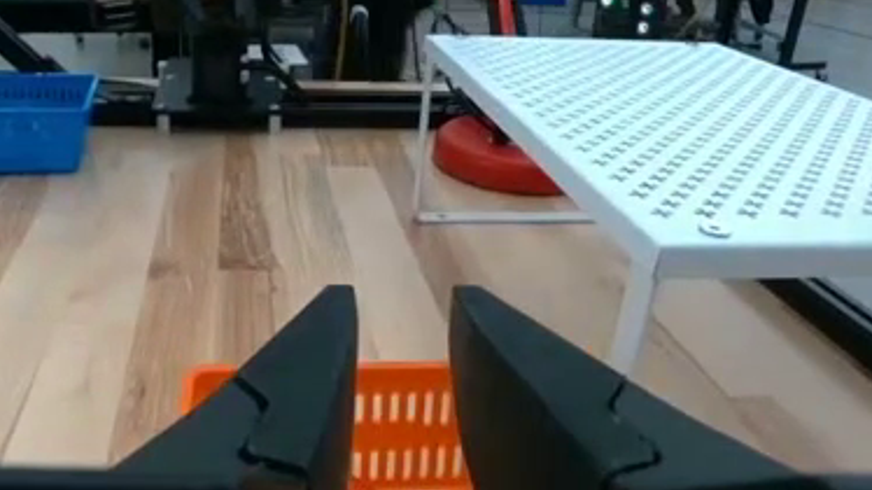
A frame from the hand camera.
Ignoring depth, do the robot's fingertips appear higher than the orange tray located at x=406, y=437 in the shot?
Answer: yes
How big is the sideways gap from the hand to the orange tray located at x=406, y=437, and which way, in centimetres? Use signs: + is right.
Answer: 1.9
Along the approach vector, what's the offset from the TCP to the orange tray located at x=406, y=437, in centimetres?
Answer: 15.7
